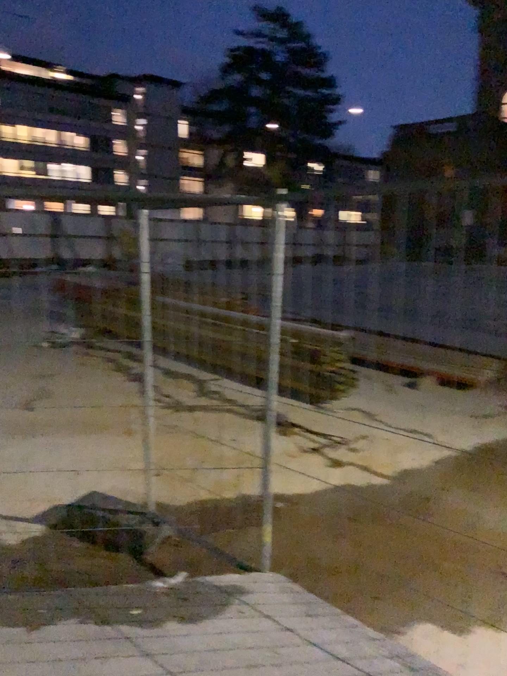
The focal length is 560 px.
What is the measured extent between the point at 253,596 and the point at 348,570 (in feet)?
2.70

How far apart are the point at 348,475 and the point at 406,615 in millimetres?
1576

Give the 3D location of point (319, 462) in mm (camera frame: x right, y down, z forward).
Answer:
(526, 1032, 4402)

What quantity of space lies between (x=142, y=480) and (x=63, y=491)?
21.0 inches

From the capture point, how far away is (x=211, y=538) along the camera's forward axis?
11.0 ft

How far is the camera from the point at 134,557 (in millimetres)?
3059

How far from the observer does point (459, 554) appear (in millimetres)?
3223

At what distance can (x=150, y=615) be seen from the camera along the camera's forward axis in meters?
2.31

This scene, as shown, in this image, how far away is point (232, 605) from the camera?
2.36 meters

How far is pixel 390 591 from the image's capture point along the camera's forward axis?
2.85 meters

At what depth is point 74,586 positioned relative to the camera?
260 centimetres

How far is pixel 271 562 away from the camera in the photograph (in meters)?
3.13

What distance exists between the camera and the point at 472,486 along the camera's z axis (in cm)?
413

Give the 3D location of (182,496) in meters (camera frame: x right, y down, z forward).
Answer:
(-0.48, 1.14, 3.84)

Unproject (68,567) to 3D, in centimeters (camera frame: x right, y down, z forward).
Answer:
(-92, 118, 280)
